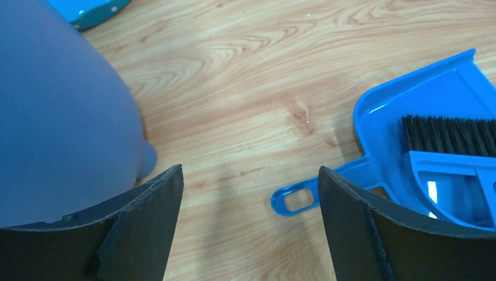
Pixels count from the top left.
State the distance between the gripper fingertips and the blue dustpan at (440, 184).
12.9 centimeters
